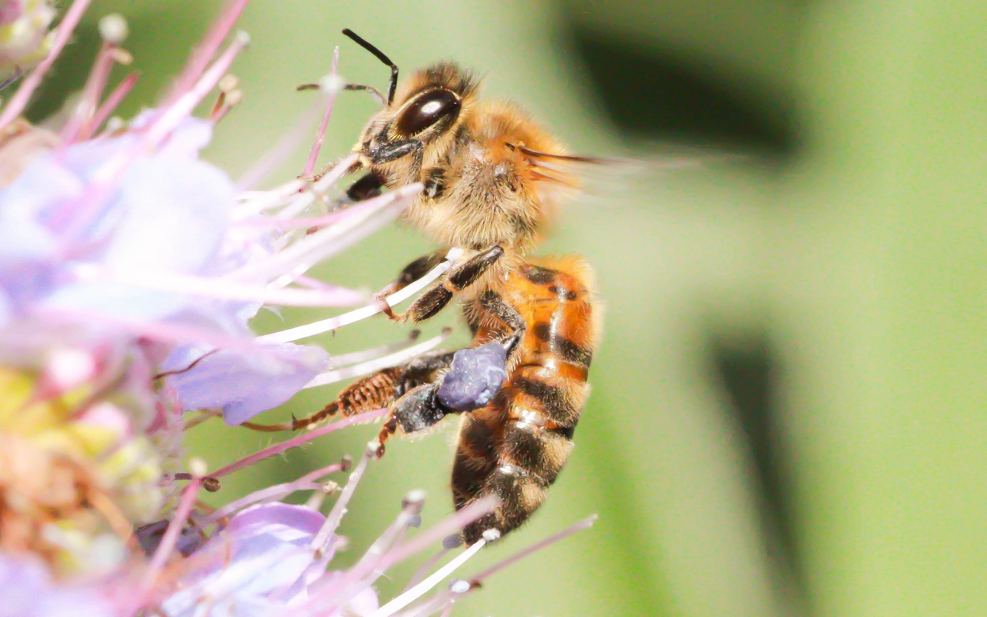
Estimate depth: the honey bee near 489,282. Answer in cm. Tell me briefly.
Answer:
Maybe 4.7 cm.
